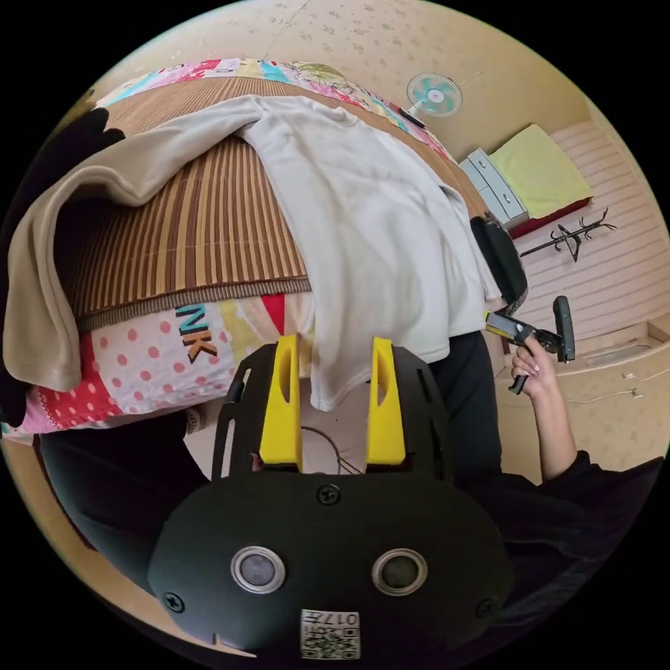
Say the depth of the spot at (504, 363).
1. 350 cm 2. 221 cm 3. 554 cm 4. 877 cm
2
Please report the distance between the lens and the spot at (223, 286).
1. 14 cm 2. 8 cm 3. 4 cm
1
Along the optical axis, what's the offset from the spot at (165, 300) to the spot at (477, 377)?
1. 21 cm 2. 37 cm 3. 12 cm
1
